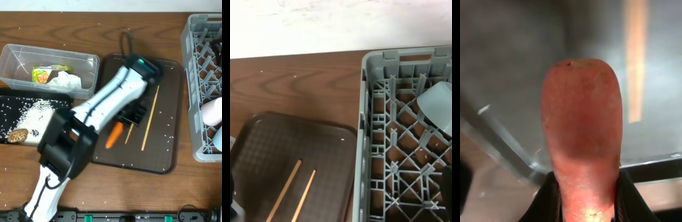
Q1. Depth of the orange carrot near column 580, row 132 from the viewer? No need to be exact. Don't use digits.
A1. Six centimetres

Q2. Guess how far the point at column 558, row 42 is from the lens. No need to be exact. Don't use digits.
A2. Twelve centimetres

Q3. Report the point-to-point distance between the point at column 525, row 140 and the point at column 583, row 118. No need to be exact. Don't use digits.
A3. Fourteen centimetres

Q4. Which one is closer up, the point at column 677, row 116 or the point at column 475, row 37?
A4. The point at column 475, row 37

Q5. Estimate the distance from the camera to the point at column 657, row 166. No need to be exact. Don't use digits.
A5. Twenty centimetres

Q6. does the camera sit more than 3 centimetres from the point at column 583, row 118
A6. Yep

